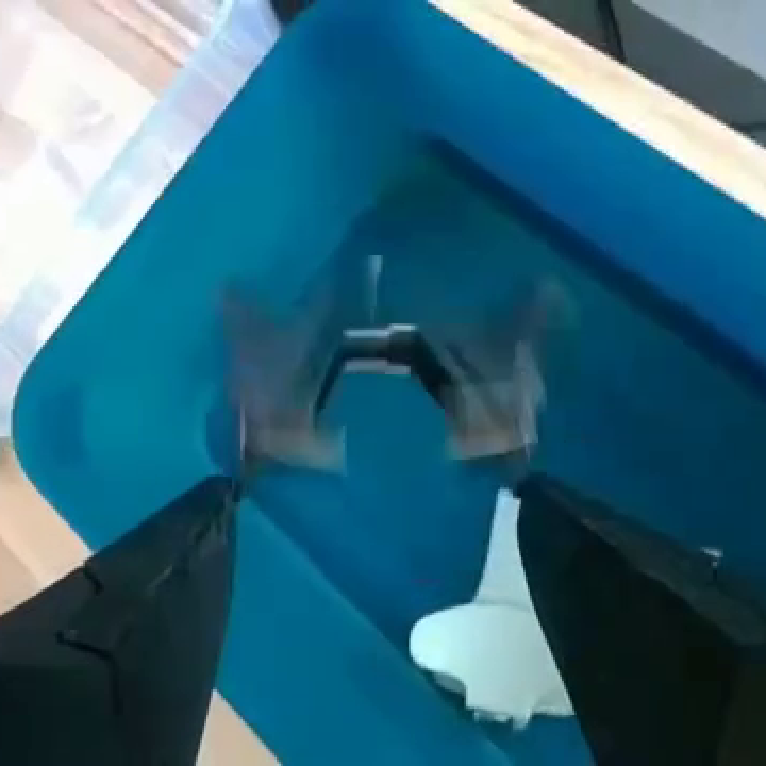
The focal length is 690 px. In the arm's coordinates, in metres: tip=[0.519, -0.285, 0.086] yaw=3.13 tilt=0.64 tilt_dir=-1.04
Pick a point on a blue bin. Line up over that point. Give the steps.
Blue bin: at (764, 413)
Going straight down, the gripper lands at: (465, 505)
Gap right in the picture: about 0.068 m
Gap up in the picture: about 0.021 m
Picture right, in the arm's axes = (cos(yaw), sin(yaw)) = (cos(3.13), sin(3.13)) = (-1.000, 0.012)
Picture up, in the arm's axes = (-sin(yaw), cos(yaw)) = (-0.012, -1.000)
Move = gap right * picture right + gap up * picture up = 0.068 * (-1.000, 0.012) + 0.021 * (-0.012, -1.000) = (-0.068, -0.020) m
Target = tip + move = (0.519, -0.285) + (-0.068, -0.020) = (0.451, -0.305) m
Length of the move = sqrt((-0.068)^2 + (-0.020)^2) = 0.071 m
Lined up before moving (within 0.02 m)? 0.071 >= 0.02, so no
